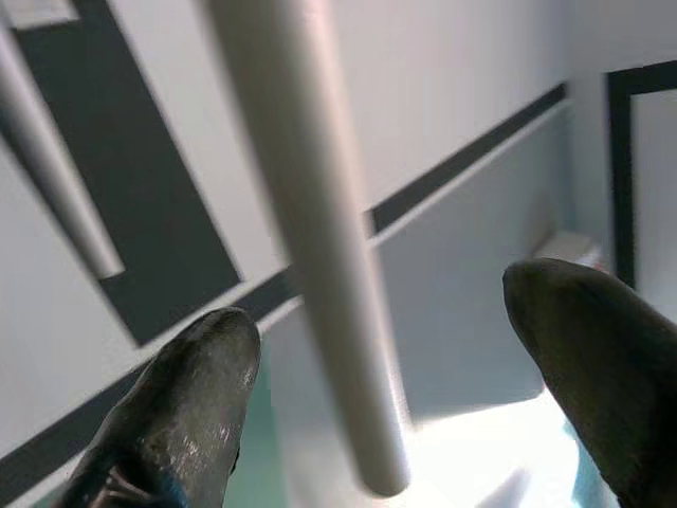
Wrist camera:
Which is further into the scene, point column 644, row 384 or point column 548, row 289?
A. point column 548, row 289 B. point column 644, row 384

A.

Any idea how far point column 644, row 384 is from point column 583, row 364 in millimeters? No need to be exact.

11 mm.

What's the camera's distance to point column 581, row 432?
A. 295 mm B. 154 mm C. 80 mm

C.

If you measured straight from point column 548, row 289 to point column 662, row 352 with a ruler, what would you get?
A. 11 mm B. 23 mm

B.

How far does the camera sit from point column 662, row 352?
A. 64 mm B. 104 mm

A.

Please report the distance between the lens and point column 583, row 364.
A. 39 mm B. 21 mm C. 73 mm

C.

